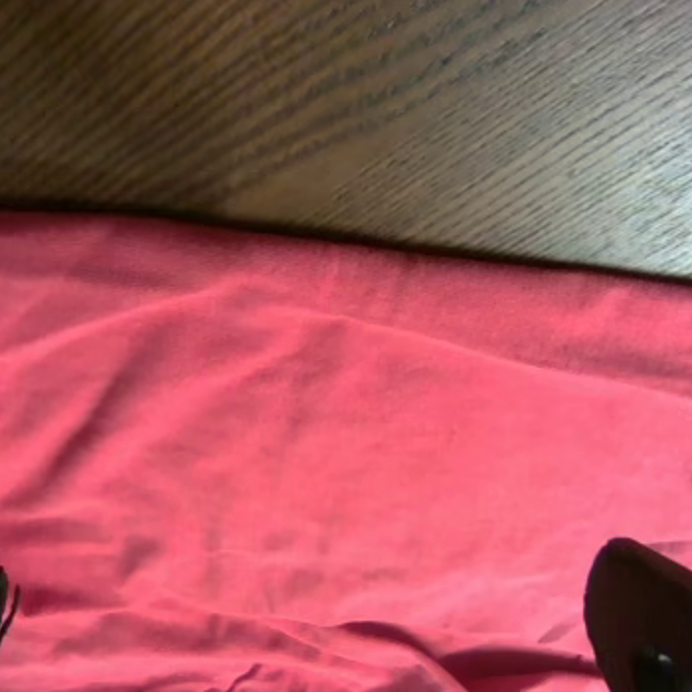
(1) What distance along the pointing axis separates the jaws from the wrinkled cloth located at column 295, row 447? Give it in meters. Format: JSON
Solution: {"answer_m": 0.09}
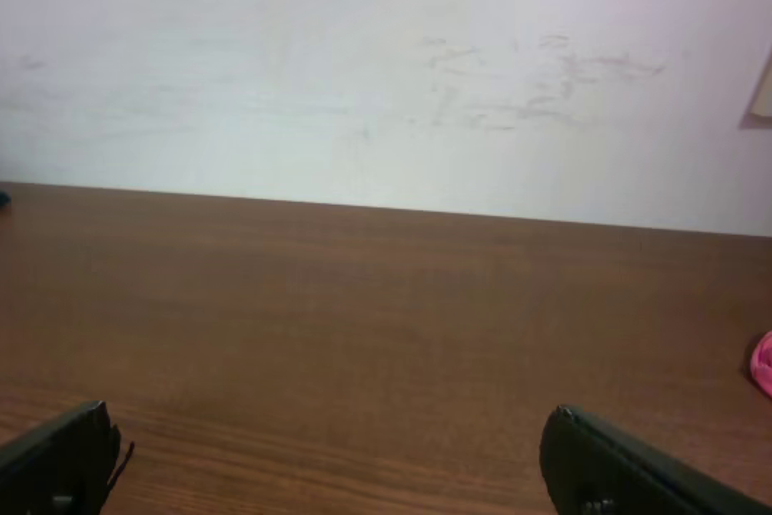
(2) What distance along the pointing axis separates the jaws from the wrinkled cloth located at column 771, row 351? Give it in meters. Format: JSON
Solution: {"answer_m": 0.23}
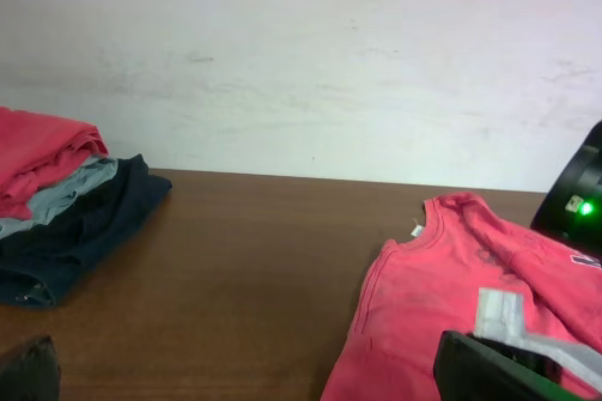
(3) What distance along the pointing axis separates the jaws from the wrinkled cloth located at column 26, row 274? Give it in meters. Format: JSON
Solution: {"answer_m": 0.21}
